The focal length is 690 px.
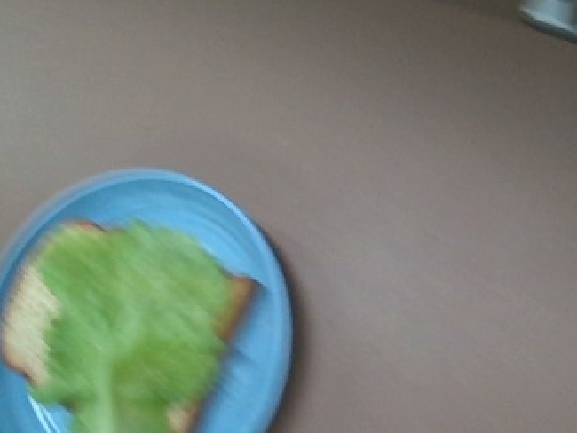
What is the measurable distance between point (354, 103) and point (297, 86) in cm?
4.0

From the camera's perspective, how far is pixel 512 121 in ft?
1.252

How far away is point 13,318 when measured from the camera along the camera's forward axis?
41.9 centimetres

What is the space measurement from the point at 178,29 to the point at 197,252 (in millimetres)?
175

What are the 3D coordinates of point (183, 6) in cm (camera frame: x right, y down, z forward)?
(-6.8, -13.9, 48.4)

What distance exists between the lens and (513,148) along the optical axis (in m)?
0.376

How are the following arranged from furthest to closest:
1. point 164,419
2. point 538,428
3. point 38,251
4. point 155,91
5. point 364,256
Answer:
point 155,91, point 38,251, point 364,256, point 164,419, point 538,428

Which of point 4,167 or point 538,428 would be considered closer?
point 538,428

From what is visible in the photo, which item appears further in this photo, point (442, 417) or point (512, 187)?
point (512, 187)

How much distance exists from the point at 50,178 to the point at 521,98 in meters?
0.303

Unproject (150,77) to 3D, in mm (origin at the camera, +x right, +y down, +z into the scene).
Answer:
(-90, -90, 474)

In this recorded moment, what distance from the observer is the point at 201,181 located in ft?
1.426

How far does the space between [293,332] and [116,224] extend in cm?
12.6

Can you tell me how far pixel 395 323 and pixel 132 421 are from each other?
14.5 cm

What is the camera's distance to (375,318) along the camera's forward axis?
14.56 inches

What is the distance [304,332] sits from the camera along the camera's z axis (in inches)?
14.96

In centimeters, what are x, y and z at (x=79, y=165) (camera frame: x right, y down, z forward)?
(-13.6, -3.2, 47.0)

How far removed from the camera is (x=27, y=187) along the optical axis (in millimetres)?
478

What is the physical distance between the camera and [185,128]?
0.452 m

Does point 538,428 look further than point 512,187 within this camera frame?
No

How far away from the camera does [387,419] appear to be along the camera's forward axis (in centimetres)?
34.9

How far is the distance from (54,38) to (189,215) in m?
0.198

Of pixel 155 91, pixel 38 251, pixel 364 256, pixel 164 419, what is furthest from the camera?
pixel 155 91
